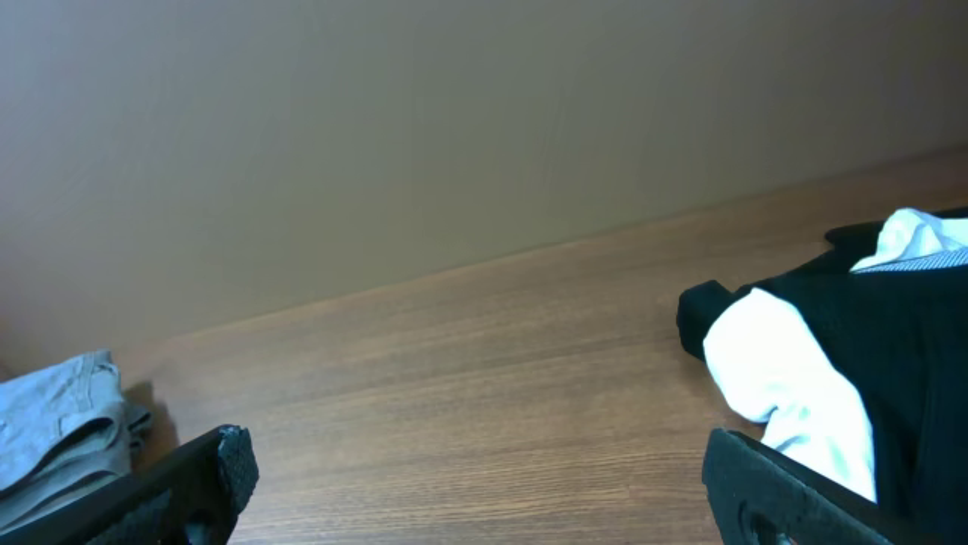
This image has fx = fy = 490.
The side offset from the fingertips to the white garment seen at [784, 388] works out to 176 millimetres to the right.
The lateral offset of the black garment seen at [885, 318] from the gripper fingertips is 266 millimetres to the right.
